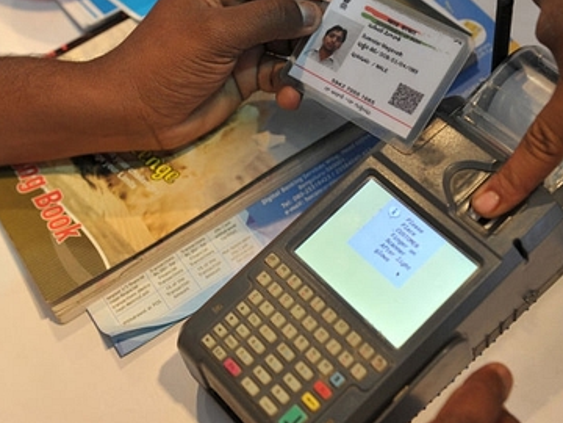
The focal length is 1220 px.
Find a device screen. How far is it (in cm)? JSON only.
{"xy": [385, 262], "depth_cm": 79.8}
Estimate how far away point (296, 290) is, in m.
0.80
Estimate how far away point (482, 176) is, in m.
0.81
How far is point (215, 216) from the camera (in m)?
0.91
